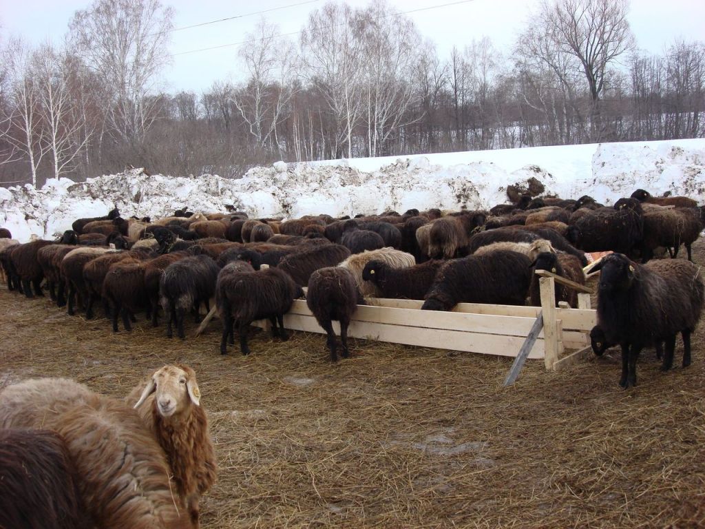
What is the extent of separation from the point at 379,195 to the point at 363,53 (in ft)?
68.2

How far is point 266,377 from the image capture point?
718 cm

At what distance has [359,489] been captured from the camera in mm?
4227

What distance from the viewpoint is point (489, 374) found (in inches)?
251

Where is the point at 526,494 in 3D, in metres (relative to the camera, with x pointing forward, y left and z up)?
(3.90, -1.20, -1.58)

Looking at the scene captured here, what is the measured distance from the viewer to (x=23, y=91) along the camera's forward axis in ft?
104

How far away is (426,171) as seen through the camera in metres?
27.1

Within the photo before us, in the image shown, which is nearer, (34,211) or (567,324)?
(567,324)

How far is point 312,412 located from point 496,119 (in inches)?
1729

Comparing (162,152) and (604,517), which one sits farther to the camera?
(162,152)

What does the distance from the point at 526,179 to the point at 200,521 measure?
2287 cm

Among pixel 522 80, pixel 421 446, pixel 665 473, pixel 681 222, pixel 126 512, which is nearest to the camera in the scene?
pixel 126 512

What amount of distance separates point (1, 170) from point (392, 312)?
39289 mm

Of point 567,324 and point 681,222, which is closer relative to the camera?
point 567,324

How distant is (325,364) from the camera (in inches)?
293

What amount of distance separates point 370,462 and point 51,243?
11.9 metres

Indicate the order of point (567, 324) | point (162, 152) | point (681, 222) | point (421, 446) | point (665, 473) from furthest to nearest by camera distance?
point (162, 152) > point (681, 222) > point (567, 324) > point (421, 446) > point (665, 473)

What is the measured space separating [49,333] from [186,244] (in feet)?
12.1

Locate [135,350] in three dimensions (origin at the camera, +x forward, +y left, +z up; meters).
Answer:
(8.79, 3.36, -1.33)

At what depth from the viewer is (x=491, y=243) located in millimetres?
10836

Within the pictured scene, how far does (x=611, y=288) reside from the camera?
17.6 feet

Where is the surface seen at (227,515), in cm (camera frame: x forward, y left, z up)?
(404, 89, -179)

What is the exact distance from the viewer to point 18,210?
24.0 meters
